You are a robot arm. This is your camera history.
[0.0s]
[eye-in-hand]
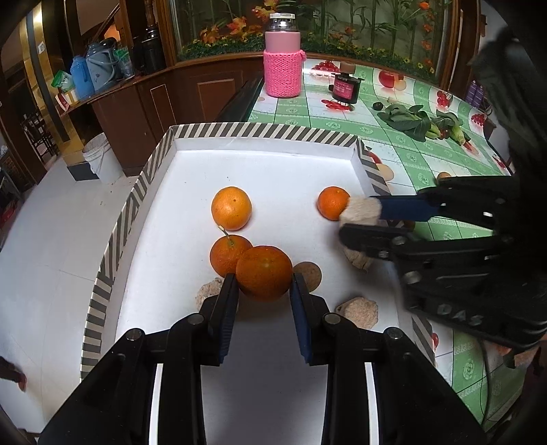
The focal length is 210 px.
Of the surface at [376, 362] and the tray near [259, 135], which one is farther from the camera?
tray near [259, 135]

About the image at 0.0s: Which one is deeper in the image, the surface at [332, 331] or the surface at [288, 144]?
surface at [288, 144]

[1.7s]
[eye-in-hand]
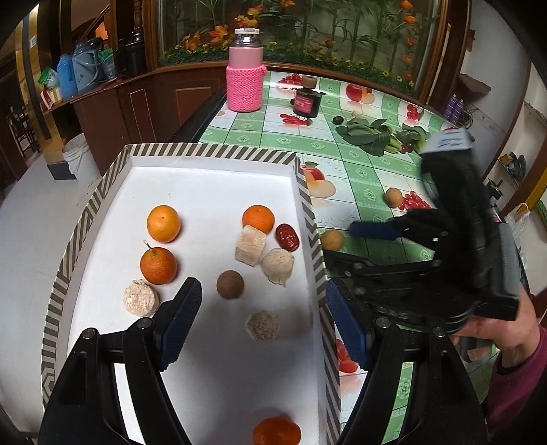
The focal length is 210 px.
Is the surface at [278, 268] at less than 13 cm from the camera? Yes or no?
No

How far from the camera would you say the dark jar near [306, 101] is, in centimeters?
38.3

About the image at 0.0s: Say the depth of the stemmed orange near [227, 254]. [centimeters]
13.2

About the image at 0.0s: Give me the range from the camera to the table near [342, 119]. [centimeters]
31.6

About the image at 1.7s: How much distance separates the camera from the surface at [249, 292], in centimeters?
17.1

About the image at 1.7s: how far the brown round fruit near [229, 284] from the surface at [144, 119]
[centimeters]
140.9

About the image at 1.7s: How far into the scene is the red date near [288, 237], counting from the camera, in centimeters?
19.6

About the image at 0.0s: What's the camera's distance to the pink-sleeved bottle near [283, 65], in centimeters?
31.3

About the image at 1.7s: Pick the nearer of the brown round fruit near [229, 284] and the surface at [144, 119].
brown round fruit near [229, 284]

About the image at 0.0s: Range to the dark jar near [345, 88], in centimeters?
34.5

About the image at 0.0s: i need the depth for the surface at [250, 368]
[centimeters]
11.4

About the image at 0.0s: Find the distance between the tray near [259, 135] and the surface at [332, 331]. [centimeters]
21.1

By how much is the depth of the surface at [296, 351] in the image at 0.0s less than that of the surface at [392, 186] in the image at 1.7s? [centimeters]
17.0

